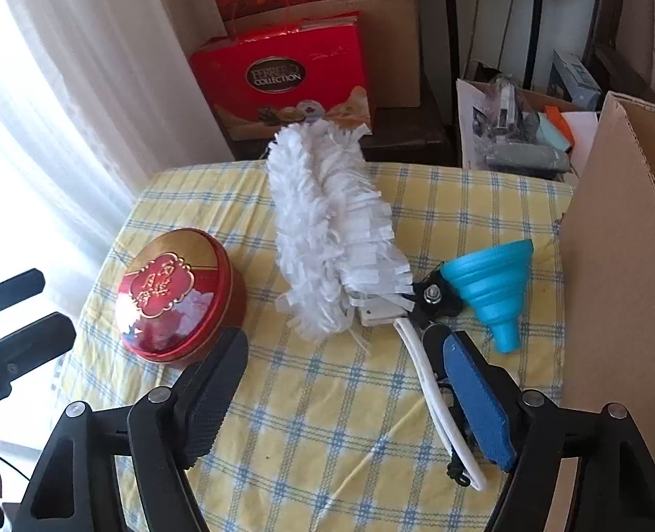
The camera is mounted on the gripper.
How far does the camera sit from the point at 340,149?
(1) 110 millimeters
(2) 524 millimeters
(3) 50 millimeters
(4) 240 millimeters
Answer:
(4) 240 millimeters
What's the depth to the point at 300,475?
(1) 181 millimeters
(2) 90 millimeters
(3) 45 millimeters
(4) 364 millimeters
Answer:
(1) 181 millimeters
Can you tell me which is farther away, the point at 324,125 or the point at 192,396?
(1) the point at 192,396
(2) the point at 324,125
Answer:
(2) the point at 324,125
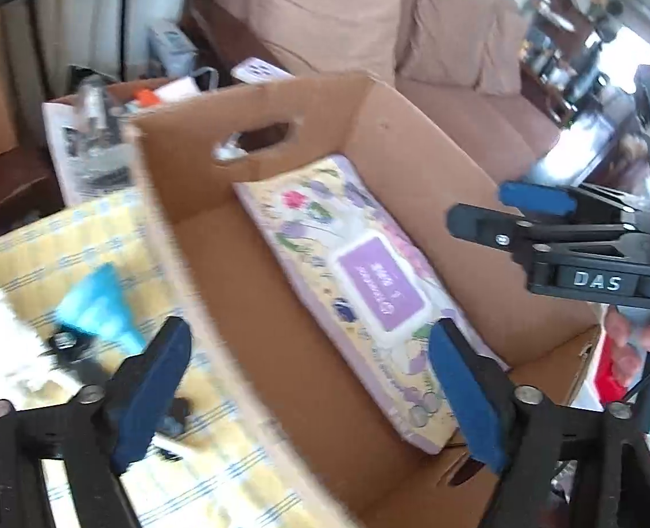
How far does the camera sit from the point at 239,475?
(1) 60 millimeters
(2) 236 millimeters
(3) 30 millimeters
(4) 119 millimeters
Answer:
(2) 236 millimeters
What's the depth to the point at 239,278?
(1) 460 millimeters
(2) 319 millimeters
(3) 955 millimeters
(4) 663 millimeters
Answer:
(2) 319 millimeters
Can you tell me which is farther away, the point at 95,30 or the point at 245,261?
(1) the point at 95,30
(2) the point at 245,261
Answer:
(1) the point at 95,30
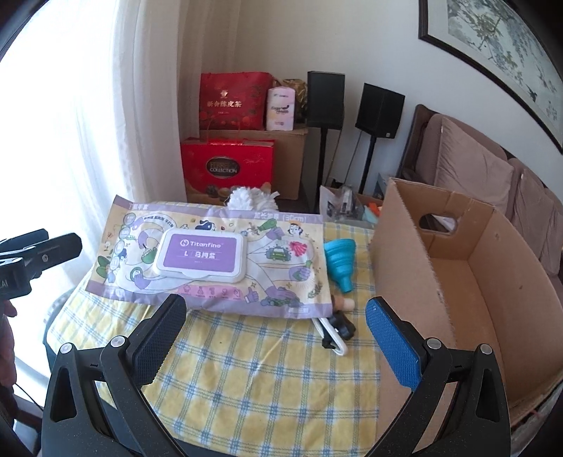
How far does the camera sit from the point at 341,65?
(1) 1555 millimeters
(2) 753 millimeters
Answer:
(2) 753 millimeters
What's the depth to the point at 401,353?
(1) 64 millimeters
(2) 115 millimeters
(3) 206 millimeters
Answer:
(1) 64 millimeters
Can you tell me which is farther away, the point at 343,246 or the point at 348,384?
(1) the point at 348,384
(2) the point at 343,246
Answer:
(2) the point at 343,246
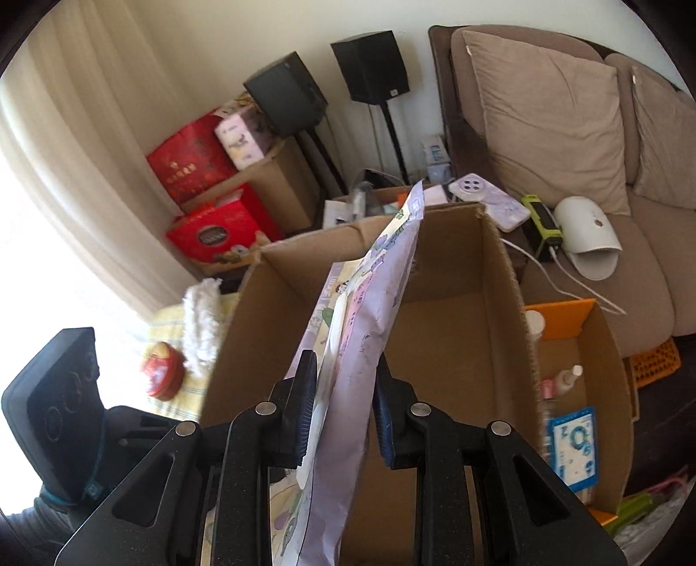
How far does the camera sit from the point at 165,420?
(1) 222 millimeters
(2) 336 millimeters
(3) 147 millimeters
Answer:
(3) 147 millimeters
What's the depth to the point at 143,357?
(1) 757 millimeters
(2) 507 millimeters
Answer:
(2) 507 millimeters
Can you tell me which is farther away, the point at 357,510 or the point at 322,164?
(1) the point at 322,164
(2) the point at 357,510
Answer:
(1) the point at 322,164
